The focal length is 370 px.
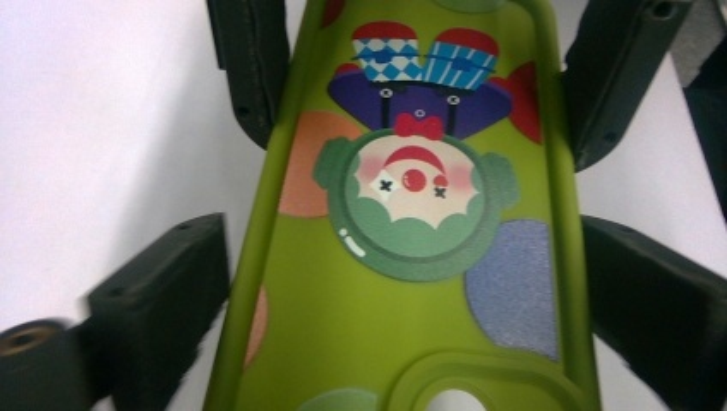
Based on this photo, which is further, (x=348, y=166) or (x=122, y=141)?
(x=122, y=141)

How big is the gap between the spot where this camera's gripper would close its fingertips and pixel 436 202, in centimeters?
3.2

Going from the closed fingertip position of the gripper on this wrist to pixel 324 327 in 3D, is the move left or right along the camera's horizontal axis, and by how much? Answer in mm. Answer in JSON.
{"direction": "left", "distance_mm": 17}

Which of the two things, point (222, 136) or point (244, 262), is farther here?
point (222, 136)

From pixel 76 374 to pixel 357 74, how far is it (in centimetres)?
8.8

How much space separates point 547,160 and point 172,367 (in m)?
0.09

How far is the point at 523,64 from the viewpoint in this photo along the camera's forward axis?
0.315ft

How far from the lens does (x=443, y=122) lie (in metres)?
0.09

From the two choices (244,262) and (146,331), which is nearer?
(146,331)

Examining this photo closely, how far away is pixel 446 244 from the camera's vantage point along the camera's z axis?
0.08m

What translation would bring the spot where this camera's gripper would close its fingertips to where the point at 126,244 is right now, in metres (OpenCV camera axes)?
(-0.114, 0.009, 0.049)

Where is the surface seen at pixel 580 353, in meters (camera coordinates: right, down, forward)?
(0.041, 0.028, 0.071)

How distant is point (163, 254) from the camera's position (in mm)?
68

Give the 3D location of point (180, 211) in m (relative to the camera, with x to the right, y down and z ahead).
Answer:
(-0.083, 0.003, 0.168)

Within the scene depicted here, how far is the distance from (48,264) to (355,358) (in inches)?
6.31

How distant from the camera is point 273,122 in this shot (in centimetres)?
9.0

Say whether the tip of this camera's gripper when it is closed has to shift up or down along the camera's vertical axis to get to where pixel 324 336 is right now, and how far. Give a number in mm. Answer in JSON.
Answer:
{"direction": "down", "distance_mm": 18}

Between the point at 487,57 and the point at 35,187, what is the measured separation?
0.20m

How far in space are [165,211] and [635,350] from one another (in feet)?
0.57

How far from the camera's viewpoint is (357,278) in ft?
0.27

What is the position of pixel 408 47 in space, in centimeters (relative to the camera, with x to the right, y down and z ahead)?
(1.3, -4.5, 10.6)

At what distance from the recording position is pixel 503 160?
0.286ft

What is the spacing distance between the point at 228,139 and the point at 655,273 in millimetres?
172

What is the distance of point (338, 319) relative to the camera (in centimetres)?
7.4

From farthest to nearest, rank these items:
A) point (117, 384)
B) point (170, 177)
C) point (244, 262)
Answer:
point (170, 177) > point (244, 262) > point (117, 384)

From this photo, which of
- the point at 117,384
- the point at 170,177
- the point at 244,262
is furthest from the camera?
the point at 170,177

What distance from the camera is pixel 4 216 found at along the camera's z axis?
167 mm
